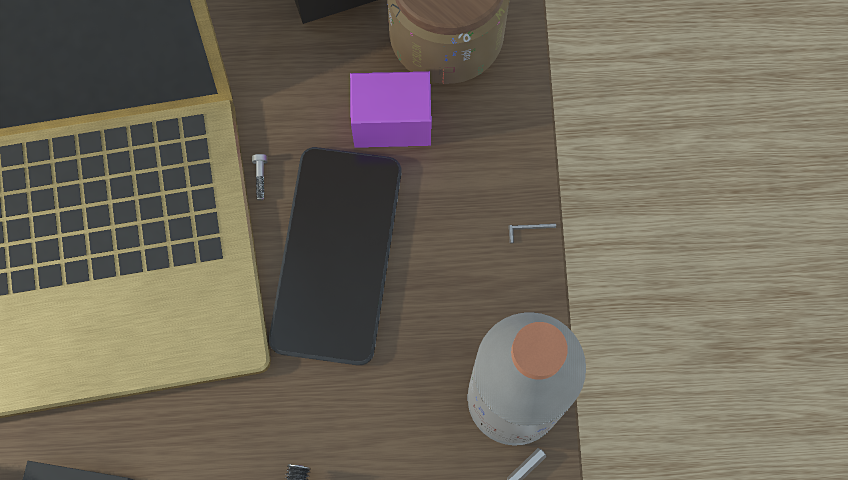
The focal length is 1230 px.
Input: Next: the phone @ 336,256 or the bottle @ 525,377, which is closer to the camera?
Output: the bottle
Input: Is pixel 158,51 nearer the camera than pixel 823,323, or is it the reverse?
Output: pixel 158,51
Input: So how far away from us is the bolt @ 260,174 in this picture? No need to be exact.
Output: 0.89m
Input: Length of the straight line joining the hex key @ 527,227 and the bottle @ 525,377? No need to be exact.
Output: 0.22m
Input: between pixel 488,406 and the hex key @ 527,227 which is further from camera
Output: the hex key @ 527,227
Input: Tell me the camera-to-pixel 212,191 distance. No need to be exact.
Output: 0.88m
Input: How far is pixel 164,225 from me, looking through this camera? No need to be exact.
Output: 0.88m
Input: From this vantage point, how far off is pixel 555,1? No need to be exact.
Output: 1.94m
